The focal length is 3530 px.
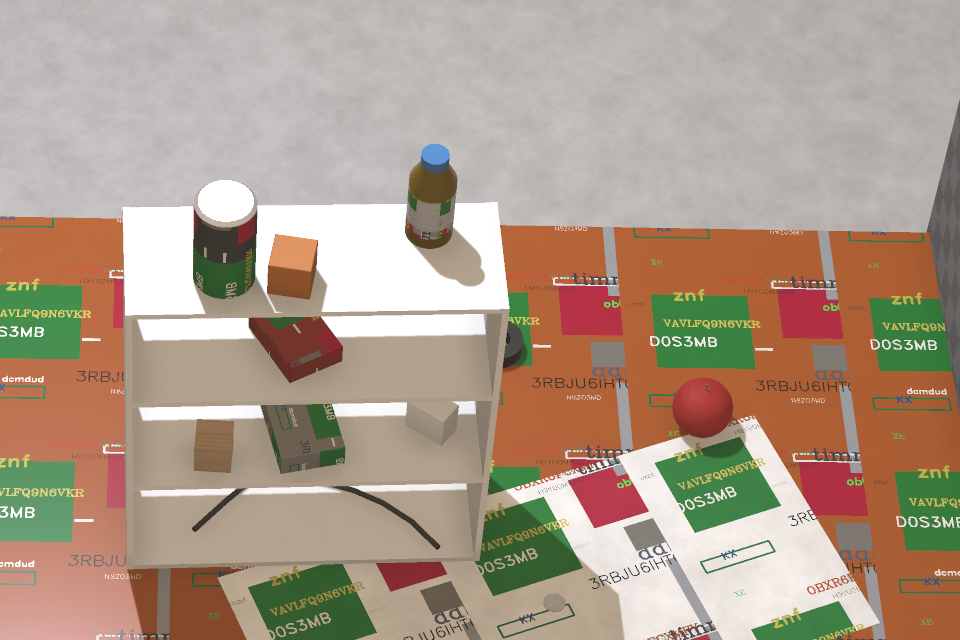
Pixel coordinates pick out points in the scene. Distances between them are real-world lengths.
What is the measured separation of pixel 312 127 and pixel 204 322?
1671 millimetres

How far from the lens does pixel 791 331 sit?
4347 mm

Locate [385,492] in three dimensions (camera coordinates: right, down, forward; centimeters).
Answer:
(-11.0, 20.2, 413.0)

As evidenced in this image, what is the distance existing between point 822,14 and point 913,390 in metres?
1.597

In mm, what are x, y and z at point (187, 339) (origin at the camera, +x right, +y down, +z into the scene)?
(-321, 21, 3877)

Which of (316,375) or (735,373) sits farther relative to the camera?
(735,373)

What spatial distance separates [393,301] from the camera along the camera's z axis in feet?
12.271

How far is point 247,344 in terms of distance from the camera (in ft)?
12.725

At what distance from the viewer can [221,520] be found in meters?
4.086

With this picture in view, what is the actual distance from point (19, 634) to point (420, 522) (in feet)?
1.583

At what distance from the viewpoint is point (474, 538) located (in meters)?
4.067

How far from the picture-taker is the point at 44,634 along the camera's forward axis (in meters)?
3.974

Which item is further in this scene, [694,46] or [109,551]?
[694,46]

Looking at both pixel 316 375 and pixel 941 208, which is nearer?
pixel 316 375

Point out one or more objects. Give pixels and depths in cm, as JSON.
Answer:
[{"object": "bottle", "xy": [431, 199], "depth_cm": 373.2}, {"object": "block", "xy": [433, 419], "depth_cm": 396.7}]

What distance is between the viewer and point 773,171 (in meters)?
5.547

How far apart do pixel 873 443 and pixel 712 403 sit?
212mm

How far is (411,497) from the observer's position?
4128mm
